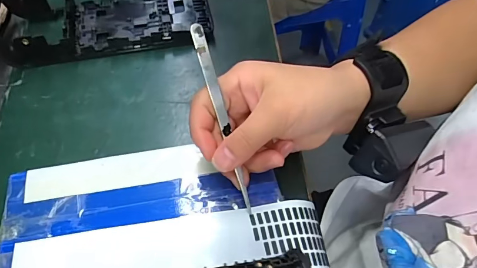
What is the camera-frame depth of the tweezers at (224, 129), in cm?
24.2
